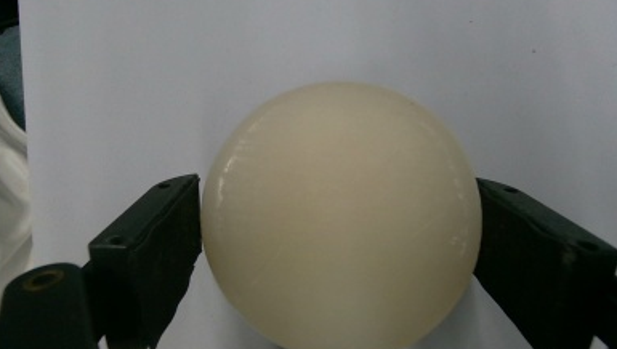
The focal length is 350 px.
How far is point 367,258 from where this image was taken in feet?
0.207

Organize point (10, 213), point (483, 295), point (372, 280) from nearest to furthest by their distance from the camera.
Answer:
point (372, 280) < point (483, 295) < point (10, 213)

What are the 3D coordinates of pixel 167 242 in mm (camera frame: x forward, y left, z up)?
(69, 28, -14)

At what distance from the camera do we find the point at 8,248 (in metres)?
0.192

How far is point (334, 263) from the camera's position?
63mm

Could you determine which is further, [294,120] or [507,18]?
[507,18]

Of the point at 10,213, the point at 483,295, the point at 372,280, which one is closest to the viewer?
the point at 372,280

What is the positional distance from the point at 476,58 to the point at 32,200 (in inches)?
6.16

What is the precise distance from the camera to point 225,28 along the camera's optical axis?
118mm

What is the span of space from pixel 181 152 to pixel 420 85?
8.2 cm

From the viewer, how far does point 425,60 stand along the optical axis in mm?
114

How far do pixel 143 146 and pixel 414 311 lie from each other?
98mm

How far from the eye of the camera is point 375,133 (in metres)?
0.069

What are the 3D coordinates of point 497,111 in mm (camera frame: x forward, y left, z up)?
(112, -60, 20)

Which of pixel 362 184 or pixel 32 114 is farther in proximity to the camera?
pixel 32 114

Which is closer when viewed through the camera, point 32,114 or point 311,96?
point 311,96

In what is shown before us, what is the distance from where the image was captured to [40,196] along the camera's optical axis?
116mm

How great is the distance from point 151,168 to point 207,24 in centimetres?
5.3

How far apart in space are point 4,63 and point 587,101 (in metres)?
0.329

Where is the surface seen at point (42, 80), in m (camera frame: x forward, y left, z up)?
(0.119, 0.095, 0.033)

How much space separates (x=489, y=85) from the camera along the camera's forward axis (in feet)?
0.370

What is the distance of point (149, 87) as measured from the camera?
0.386ft
